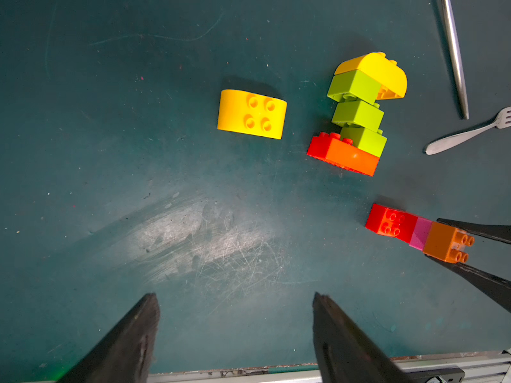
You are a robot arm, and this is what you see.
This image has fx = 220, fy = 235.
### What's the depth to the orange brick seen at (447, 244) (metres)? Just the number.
0.212

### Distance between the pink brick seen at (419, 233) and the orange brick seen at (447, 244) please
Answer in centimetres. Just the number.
3.1

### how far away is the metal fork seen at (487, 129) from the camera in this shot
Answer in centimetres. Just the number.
30.0

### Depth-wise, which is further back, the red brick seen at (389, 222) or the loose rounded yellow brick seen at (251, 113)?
red brick

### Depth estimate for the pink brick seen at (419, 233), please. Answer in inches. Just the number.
9.5

